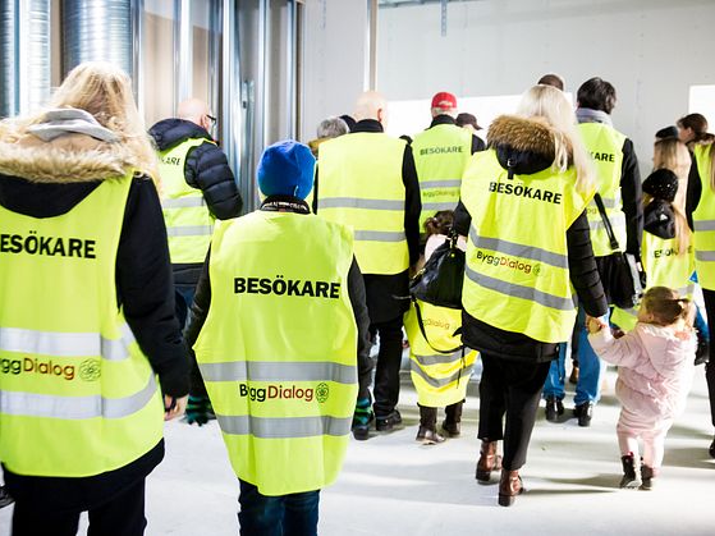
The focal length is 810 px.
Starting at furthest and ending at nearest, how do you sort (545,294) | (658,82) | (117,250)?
(658,82) > (545,294) > (117,250)

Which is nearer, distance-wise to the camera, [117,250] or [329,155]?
[117,250]

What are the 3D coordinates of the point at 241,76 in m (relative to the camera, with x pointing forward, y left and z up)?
(6.21, 0.89, 1.47)

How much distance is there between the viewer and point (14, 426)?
5.53ft

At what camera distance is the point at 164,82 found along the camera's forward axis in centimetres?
536

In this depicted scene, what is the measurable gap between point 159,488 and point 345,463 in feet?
2.67

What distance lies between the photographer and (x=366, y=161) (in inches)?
149

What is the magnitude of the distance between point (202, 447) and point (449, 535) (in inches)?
53.9

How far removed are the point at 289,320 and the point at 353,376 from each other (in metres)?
0.23

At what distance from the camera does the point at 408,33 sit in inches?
365

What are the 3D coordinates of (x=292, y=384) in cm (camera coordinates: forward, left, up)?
(209, 17, -30)

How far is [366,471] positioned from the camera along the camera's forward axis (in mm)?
3477

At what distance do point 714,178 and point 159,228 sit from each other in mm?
2728

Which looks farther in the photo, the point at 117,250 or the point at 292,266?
the point at 292,266

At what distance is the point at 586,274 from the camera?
2.93 metres

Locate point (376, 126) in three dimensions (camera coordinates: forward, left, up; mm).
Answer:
(3893, -92, 680)

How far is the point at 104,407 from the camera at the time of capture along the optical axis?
169cm

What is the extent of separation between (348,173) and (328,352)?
1827mm

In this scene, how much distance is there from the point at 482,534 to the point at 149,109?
11.7 feet

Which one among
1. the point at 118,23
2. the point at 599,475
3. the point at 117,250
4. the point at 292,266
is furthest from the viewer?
the point at 118,23

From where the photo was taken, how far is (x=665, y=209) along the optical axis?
4.02 meters

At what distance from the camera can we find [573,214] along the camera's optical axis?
2.86 m

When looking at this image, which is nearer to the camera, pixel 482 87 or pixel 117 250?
pixel 117 250
